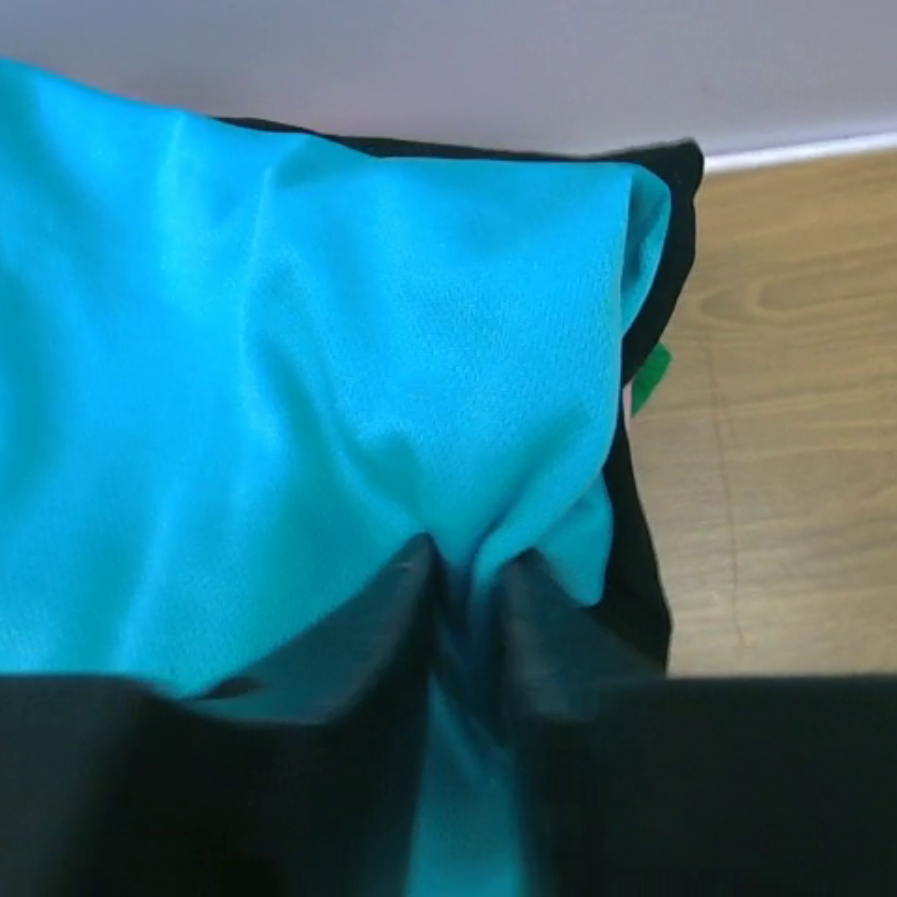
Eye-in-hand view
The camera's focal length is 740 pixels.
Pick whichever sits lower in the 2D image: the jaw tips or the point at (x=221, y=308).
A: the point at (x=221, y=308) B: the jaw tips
B
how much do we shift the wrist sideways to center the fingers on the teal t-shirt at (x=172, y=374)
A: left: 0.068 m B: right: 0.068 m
A
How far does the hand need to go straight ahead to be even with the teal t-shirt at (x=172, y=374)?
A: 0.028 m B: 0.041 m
B
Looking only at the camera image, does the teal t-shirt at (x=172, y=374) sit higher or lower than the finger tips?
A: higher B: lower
A
